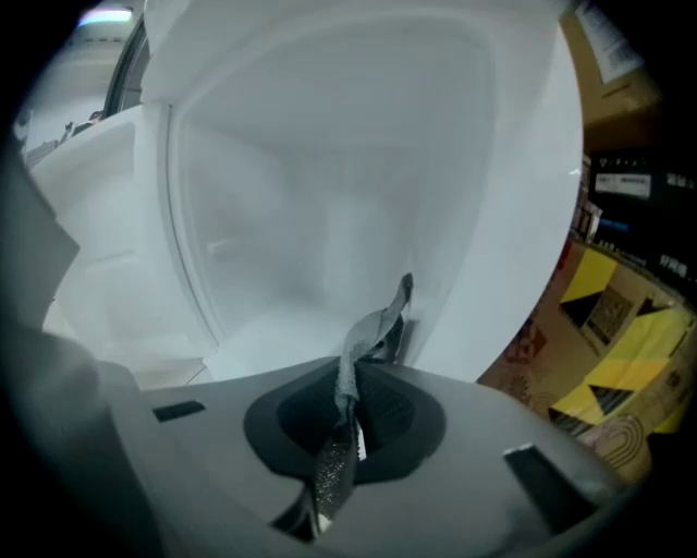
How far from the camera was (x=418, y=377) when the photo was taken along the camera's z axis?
7.0cm

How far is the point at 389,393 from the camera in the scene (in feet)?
0.22

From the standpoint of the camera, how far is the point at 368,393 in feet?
0.27

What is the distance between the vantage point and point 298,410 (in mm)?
61

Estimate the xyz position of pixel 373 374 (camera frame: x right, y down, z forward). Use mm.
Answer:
(13, 54, 81)

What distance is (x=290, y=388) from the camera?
0.201 ft

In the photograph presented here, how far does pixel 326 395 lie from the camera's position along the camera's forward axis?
79 mm

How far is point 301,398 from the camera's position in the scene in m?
0.06

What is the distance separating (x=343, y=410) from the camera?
0.09m

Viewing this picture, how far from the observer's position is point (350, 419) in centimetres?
8.3

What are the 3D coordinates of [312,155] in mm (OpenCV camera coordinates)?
(-50, -162, 190)

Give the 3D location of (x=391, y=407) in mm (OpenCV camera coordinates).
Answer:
(20, 63, 66)
